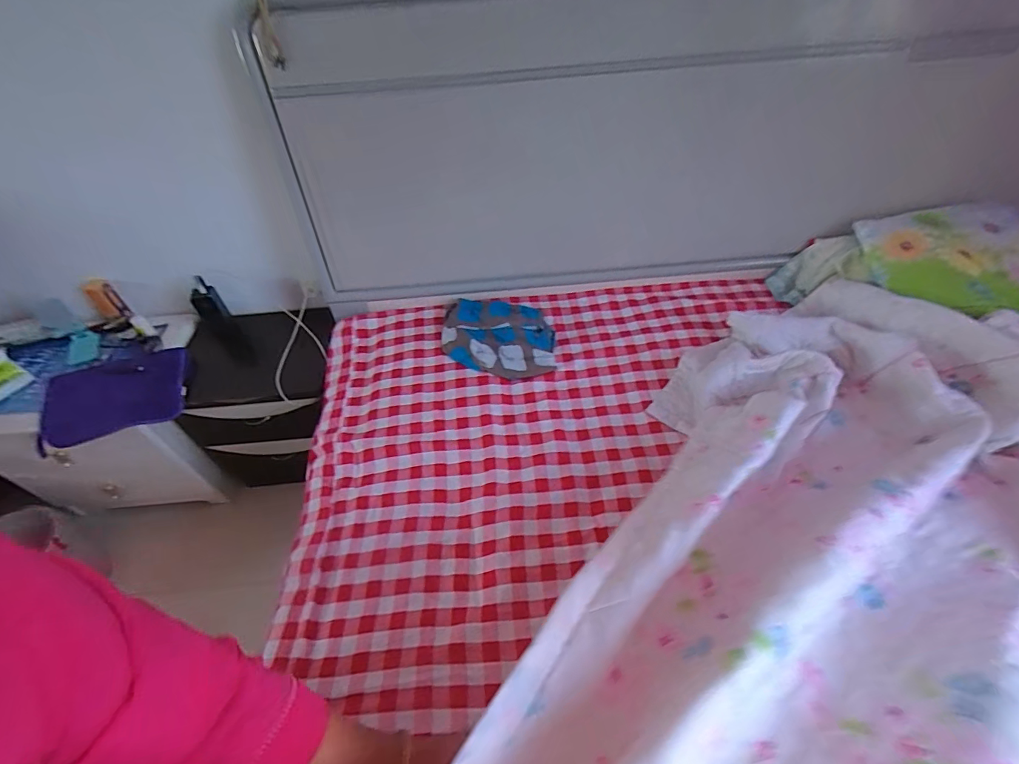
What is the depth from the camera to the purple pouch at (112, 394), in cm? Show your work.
Edges: (39, 420), (185, 380)
Actual size parallel to the image plane ≈ 35.6 cm
Apparent size = √((185 − 39)² + (420 − 380)²) = 151 px
Focal length ≈ 450 px
Distance = focal length × actual size / apparent size = 450 × 35.6 / 151 = 106.1 cm
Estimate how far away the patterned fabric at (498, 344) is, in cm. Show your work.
Edges: (441, 332), (555, 357)
Actual size parallel to the image plane ≈ 27.4 cm
Apparent size = √((555 − 441)² + (357 − 332)²) = 117 px
Distance = focal length × actual size / apparent size = 450 × 27.4 / 117 = 105.4 cm
